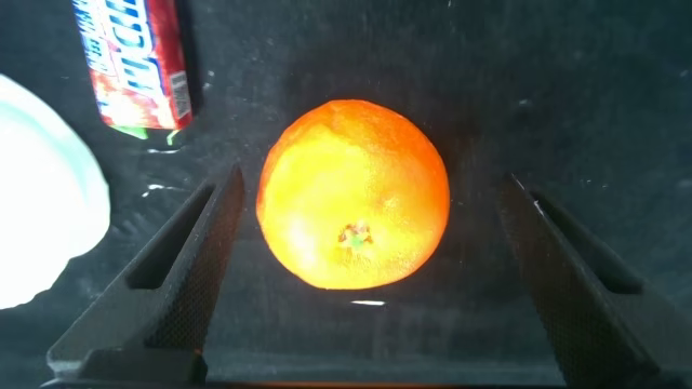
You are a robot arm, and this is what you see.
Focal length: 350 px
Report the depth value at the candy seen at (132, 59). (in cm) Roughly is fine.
about 12 centimeters
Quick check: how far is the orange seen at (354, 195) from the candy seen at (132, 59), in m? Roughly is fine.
about 0.09 meters
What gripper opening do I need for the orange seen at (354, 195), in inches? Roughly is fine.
about 3 inches
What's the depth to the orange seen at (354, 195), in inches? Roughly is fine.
about 4 inches
